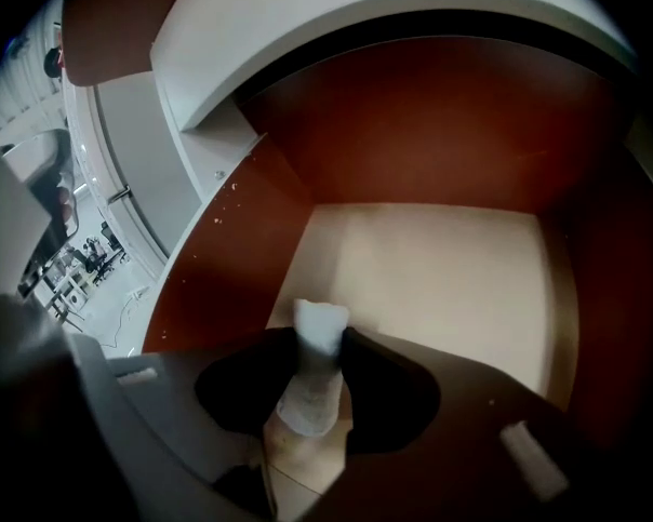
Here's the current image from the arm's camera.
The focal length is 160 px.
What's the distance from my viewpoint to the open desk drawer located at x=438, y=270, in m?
0.121

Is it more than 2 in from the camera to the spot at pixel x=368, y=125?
yes

